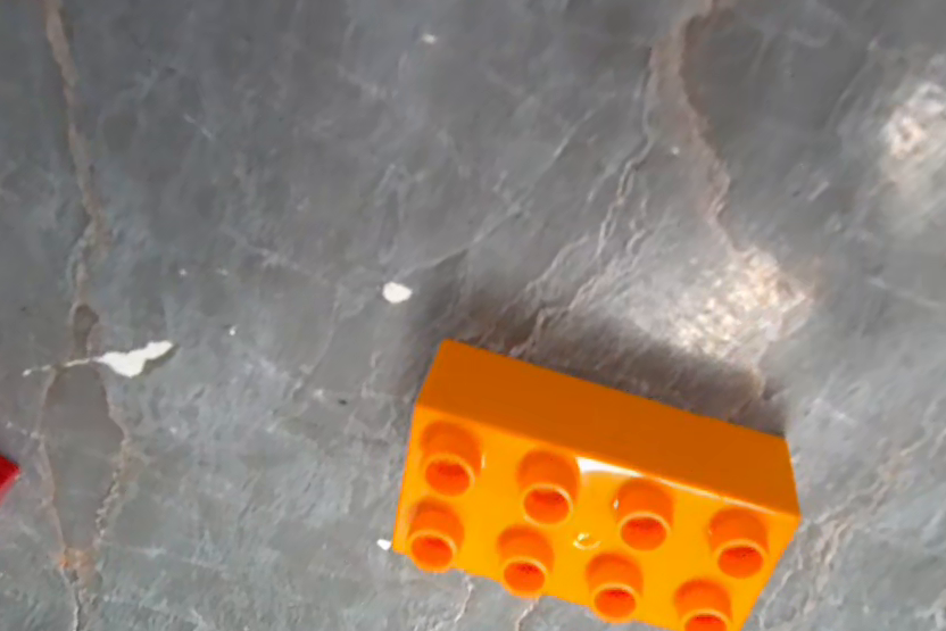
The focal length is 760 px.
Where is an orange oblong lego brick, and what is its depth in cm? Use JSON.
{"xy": [620, 504], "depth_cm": 12.4}
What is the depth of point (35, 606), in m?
0.187
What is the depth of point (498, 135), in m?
0.116
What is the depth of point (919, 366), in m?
0.128
